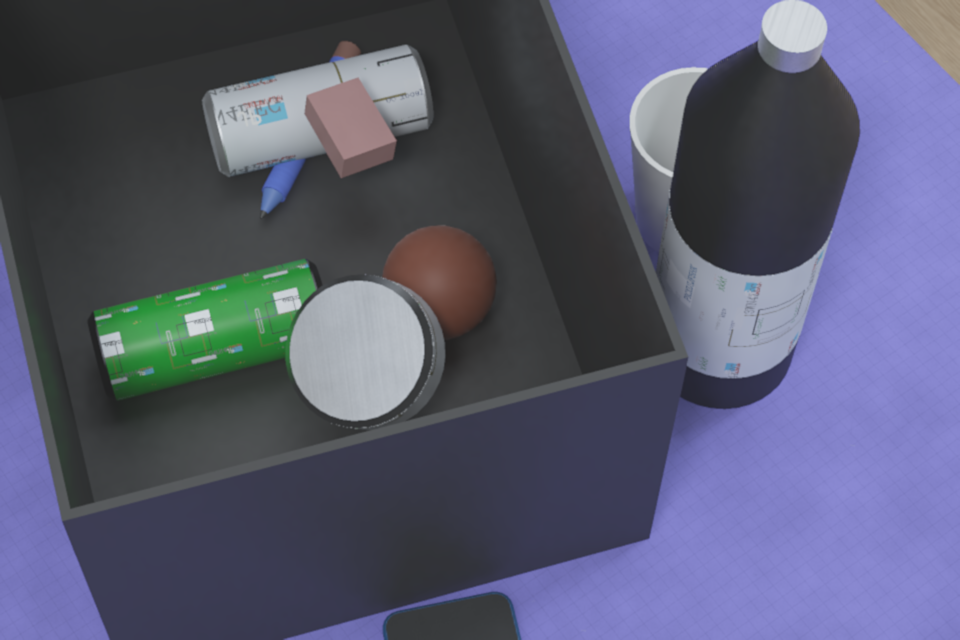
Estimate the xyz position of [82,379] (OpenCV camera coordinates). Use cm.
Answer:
(-23.2, 3.5, 122.9)

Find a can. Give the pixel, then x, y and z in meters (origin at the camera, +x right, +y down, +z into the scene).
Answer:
[278, 102], at (-0.121, -0.130, 1.261)

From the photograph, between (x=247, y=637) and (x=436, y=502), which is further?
(x=247, y=637)

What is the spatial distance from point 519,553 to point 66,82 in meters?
0.433

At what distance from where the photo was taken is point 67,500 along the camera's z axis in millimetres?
956

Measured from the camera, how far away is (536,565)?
1.172 metres

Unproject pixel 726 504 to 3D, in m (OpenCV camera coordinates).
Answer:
(0.140, 0.105, 1.199)

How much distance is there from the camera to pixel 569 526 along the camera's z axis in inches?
44.75

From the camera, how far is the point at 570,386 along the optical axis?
38.87 inches

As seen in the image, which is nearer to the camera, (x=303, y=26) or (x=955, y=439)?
(x=955, y=439)

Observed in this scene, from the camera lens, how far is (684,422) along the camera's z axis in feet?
4.015

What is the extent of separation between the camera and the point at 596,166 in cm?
106.3

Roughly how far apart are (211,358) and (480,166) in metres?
0.221

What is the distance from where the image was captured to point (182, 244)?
4.179 ft

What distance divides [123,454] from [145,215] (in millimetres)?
161

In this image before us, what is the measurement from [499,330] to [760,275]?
20.8 centimetres

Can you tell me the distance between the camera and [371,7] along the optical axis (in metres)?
1.352

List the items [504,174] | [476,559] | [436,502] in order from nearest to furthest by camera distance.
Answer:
[436,502] < [476,559] < [504,174]
